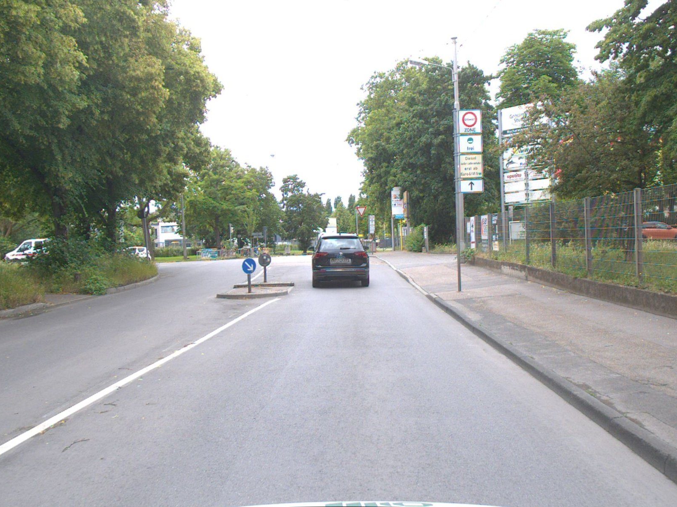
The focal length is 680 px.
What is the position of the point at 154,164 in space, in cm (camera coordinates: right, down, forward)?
(-955, -438, 3546)

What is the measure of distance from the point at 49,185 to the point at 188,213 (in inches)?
1925

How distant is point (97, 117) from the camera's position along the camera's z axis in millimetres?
21542

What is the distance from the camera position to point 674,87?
1492cm

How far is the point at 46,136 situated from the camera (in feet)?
68.4

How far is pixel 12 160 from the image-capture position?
77.5ft

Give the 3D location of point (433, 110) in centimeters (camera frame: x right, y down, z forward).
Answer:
(601, -863, 4310)

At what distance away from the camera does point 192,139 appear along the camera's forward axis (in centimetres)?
3240

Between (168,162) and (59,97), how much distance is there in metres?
16.6

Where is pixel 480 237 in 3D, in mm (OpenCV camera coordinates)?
(5462, -584, 26195)

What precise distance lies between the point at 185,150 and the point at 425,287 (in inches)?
556

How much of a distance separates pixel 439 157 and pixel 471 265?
1787 centimetres

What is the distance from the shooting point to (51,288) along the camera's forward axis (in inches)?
866

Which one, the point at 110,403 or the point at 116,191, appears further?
the point at 116,191

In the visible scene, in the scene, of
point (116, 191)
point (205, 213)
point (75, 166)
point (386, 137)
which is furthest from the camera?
point (205, 213)

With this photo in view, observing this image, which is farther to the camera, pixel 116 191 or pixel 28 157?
pixel 116 191

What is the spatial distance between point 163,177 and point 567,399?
32.4 m

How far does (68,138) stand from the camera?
21606 mm

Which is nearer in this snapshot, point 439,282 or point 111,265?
point 439,282

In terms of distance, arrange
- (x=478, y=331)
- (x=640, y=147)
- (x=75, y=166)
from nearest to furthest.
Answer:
(x=478, y=331) < (x=640, y=147) < (x=75, y=166)

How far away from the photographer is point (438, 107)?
42398mm

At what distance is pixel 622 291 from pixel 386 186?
161 feet

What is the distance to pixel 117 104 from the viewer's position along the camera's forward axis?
22.2 metres
